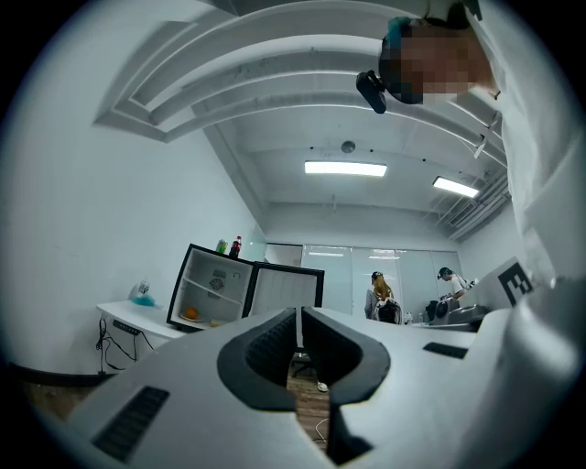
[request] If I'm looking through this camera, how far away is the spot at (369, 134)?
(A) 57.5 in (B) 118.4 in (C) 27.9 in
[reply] (A)
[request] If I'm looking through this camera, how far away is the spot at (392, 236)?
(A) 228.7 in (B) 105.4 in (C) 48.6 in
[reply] (B)
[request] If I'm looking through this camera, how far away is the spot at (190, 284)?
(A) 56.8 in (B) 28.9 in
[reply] (B)
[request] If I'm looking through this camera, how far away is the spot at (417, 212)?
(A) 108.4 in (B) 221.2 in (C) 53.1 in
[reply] (A)
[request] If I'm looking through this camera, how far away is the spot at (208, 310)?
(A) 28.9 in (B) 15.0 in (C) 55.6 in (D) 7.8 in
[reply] (A)
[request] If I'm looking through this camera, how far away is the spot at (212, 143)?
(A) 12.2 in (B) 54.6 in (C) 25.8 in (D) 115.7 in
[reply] (B)
